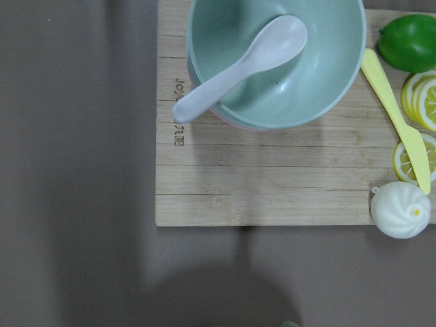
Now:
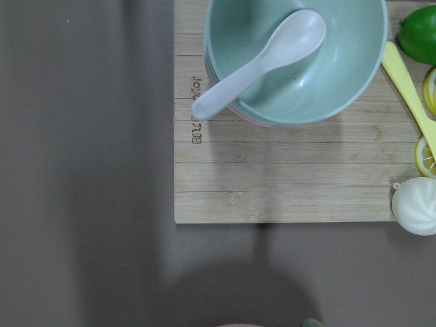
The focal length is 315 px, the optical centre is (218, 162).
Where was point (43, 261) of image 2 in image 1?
[19, 264]
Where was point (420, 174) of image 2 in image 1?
[398, 179]
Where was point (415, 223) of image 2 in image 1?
[392, 226]
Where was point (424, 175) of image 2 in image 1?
[402, 179]
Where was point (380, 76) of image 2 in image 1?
[360, 82]
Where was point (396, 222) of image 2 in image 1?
[375, 225]
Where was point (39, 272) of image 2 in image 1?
[14, 276]
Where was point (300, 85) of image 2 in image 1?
[282, 90]
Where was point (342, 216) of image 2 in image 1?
[322, 219]
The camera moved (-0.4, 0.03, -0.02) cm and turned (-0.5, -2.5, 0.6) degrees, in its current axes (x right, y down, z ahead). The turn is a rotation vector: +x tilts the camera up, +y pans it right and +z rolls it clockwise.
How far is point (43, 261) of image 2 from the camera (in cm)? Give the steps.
Same point in image 1: (19, 264)
Lens distortion: small
Without the rotation = (19, 264) rotated by (0.5, 2.5, -0.6) degrees = (39, 260)
Disparity in x = 39 − 43 = -4 px, too small to triangulate
Depth ≈ 33.4 cm
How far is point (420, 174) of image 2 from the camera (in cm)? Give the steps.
Same point in image 1: (398, 179)
Lens distortion: small
Without the rotation = (398, 179) rotated by (0.5, 2.5, -0.6) degrees = (417, 175)
Disparity in x = 417 − 420 = -3 px, too small to triangulate
Depth ≈ 33.7 cm
